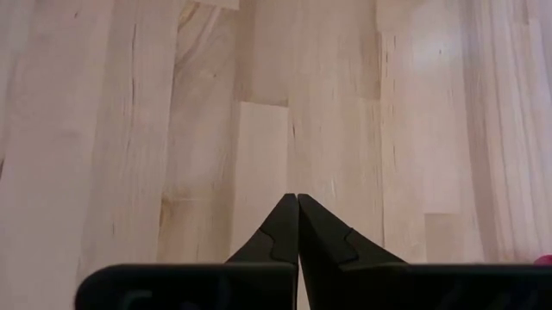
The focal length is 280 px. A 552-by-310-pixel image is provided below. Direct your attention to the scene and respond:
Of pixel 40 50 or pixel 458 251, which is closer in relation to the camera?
pixel 40 50

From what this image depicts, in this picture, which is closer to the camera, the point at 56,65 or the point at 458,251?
the point at 56,65

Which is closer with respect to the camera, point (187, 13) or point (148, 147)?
point (148, 147)

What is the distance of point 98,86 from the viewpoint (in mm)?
193

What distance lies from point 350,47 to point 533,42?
27.3 centimetres

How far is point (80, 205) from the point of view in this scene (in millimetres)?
180

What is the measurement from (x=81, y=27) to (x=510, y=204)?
0.427 metres

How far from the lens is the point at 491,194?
292 millimetres

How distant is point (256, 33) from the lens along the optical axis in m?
0.236

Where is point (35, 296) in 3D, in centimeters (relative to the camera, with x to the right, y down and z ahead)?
(-14.3, 8.4, 16.7)

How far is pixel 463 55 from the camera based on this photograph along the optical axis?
309 millimetres

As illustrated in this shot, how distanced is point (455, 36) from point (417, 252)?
24.0 cm

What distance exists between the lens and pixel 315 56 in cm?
25.0

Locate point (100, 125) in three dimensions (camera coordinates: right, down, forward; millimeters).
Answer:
(-118, -22, 190)

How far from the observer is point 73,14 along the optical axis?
0.195 m

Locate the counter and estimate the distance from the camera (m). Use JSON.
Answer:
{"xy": [130, 129], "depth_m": 0.196}

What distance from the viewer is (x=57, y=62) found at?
188 mm

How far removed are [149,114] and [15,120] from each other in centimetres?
7.9
